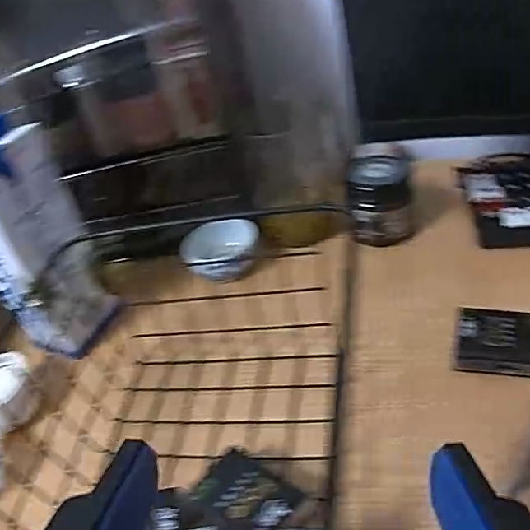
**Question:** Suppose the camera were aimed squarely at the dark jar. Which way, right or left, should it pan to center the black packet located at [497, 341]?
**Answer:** right

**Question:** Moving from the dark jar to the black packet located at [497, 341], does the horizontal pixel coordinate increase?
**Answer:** yes

